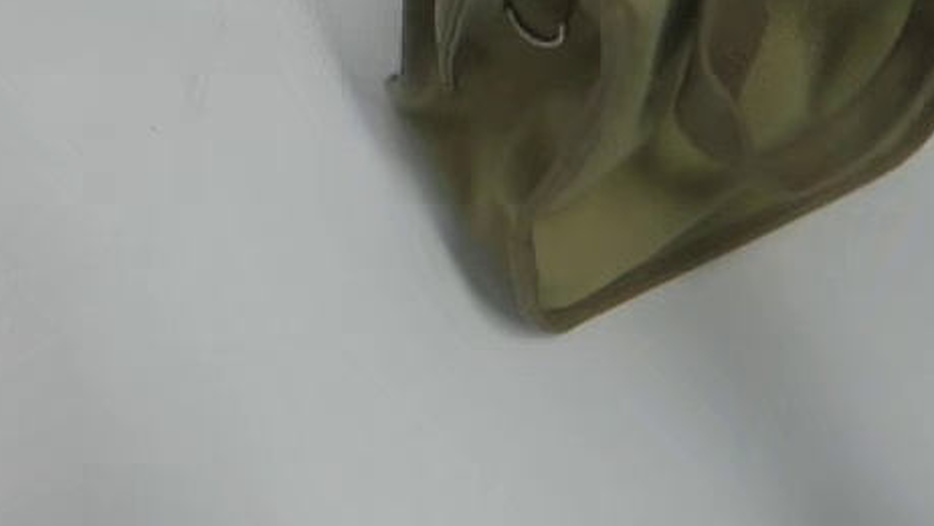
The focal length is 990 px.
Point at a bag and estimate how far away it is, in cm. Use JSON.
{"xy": [627, 108], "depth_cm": 33.2}
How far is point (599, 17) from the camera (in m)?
0.295
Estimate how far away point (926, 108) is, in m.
0.419
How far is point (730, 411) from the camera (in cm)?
42.9
